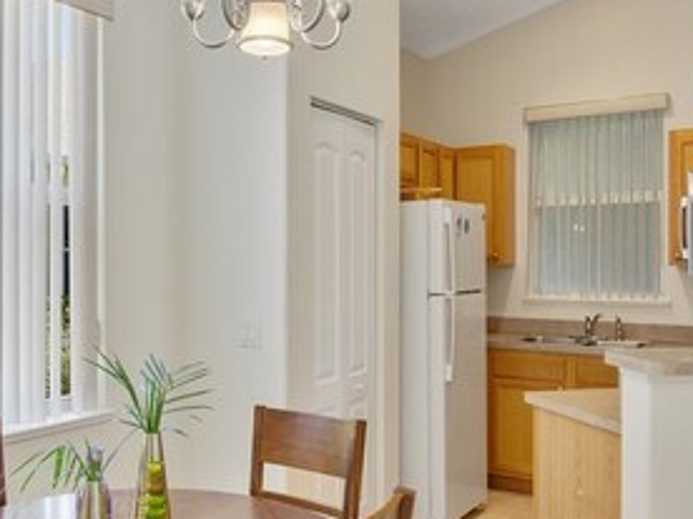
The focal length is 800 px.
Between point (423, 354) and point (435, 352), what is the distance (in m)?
0.07

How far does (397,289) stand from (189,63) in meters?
1.60

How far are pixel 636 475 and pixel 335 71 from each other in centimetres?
201

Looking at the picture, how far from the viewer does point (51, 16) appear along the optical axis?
8.99 ft

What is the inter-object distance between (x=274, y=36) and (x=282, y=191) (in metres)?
1.30

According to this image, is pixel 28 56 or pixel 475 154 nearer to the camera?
pixel 28 56

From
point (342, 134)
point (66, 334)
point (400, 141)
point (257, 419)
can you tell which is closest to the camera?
point (257, 419)

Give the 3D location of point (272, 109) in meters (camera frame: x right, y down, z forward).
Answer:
(-0.30, -0.59, 3.14)

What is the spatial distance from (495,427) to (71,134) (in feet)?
11.0

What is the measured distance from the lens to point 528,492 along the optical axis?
500 cm

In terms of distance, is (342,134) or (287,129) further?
(342,134)

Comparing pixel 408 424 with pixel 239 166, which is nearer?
pixel 239 166

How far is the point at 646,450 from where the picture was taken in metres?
2.42

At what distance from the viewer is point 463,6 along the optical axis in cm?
517

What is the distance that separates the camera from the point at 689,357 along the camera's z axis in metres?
2.45

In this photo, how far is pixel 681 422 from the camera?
2432mm

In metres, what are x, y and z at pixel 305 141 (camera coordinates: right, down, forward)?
(-0.18, -0.48, 3.28)

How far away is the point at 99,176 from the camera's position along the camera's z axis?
292 centimetres

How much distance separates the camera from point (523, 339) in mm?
5258

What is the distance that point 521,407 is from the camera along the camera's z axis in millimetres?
5067

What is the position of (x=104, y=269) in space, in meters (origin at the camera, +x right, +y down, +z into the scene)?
(-0.92, 0.04, 2.93)

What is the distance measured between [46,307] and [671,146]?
393 centimetres

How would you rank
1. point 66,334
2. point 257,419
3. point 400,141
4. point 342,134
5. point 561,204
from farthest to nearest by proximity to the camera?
point 561,204, point 400,141, point 342,134, point 66,334, point 257,419
